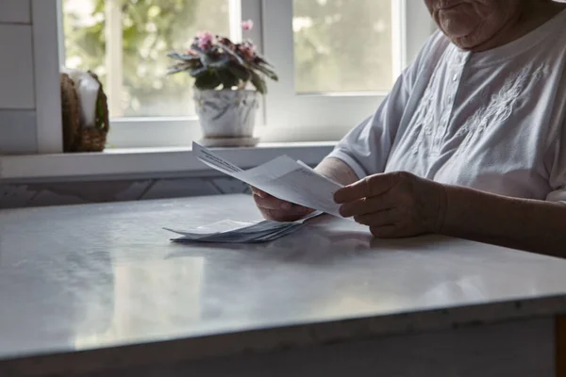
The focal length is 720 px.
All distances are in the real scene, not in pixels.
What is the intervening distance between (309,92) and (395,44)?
1.09 feet

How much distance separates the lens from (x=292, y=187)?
108 centimetres

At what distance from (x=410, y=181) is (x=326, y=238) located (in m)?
0.15

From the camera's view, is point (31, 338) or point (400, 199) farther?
point (400, 199)

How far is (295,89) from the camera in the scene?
2.14m

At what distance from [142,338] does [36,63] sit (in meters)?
1.32

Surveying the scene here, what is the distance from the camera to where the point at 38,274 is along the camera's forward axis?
816mm

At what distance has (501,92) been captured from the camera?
1337 millimetres

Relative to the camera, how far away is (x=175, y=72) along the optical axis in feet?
6.00

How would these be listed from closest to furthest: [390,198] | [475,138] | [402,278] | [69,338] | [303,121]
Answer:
1. [69,338]
2. [402,278]
3. [390,198]
4. [475,138]
5. [303,121]

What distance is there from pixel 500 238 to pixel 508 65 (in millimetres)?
423

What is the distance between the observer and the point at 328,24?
219cm

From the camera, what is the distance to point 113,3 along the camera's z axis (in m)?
2.01

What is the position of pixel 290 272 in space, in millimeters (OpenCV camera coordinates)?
(8, 93, 792)

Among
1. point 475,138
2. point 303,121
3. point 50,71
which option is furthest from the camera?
point 303,121

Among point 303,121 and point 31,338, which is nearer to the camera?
point 31,338

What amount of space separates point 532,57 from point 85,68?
122cm

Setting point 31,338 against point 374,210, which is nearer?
point 31,338

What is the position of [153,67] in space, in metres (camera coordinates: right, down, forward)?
(-0.37, -0.34, 2.04)

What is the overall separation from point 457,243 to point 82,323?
558 millimetres

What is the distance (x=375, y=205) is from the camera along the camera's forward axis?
1.03 metres

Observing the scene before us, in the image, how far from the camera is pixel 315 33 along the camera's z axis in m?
2.16

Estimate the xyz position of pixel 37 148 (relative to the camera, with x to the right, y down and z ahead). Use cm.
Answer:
(-59, -10, 172)
